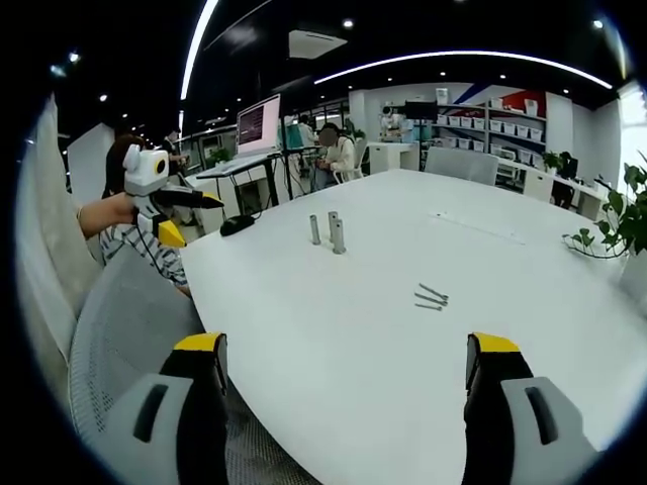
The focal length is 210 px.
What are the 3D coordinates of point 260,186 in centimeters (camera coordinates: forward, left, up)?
(237.3, 92.0, 67.9)

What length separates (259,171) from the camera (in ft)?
6.595

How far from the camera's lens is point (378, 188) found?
0.817 m

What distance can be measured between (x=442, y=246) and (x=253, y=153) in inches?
31.96

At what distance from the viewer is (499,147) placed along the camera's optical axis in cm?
352.1

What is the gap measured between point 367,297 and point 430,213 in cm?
37.2

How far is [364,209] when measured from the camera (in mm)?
614

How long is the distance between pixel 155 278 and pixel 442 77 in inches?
255.59

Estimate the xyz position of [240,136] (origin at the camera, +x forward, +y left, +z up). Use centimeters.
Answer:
(86.0, 46.9, 51.2)

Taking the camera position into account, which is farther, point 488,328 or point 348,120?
point 348,120

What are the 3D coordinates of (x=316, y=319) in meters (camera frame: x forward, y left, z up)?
(0.270, 0.027, -0.102)

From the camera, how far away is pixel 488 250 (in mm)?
370

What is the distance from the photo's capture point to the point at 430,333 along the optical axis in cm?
22.8

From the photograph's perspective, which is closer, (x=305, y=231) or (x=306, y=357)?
(x=306, y=357)

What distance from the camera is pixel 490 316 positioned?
8.99 inches

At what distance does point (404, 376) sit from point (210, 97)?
222.71 inches

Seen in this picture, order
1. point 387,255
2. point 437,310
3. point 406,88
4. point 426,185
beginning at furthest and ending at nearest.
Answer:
point 406,88
point 426,185
point 387,255
point 437,310

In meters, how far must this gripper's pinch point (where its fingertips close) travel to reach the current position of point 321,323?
0.146

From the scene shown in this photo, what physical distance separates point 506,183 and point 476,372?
5094mm

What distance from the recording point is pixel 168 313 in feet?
0.766

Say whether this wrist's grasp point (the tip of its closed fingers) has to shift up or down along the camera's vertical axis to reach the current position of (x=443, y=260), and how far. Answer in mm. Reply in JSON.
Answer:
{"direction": "up", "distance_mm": 30}

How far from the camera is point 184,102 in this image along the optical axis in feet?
10.135

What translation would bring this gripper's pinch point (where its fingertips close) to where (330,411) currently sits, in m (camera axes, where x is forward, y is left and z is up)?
(0.032, 0.011, -0.100)

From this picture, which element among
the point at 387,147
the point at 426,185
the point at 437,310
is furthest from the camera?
the point at 387,147

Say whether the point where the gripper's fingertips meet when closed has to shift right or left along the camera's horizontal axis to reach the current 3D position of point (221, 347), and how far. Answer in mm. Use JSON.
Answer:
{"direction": "left", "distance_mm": 63}

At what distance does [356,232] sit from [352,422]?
1.284 ft
